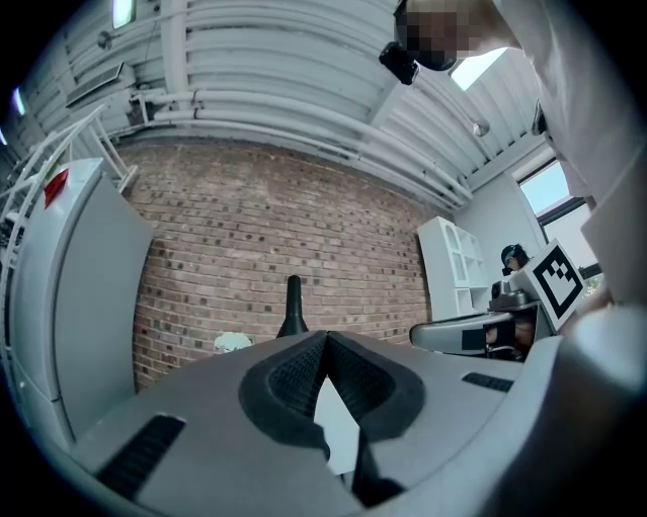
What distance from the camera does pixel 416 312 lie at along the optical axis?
1.153m

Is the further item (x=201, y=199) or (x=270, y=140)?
(x=270, y=140)

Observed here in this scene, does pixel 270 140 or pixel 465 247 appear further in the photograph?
pixel 465 247

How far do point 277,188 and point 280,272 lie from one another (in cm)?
63.4

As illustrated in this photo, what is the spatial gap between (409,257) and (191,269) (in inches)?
65.39

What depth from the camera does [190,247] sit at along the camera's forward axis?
0.736 metres

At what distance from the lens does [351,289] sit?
1008 mm

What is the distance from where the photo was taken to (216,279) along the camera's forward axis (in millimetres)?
746

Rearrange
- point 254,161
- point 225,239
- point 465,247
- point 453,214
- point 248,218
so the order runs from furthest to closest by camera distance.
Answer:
point 453,214 → point 465,247 → point 254,161 → point 248,218 → point 225,239

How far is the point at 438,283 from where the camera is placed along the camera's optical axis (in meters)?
1.107

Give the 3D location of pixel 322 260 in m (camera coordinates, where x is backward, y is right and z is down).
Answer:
(-1.002, -0.007, 0.013)

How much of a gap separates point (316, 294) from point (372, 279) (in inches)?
17.36

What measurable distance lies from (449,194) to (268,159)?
220.3 centimetres

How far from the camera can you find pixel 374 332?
0.966 metres

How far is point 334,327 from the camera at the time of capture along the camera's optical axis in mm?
892

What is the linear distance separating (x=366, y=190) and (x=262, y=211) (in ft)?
3.254

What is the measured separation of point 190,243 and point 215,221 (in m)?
0.202

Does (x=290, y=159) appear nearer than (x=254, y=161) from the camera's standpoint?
No

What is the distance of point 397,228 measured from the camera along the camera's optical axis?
137.9cm

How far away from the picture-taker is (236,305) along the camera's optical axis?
0.748 metres

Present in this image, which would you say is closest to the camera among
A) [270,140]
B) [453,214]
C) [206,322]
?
[206,322]

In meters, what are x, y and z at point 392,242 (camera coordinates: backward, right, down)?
(-1.289, 0.613, -0.144)

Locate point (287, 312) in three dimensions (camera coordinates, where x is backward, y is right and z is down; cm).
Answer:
(-38.9, -9.7, 14.3)
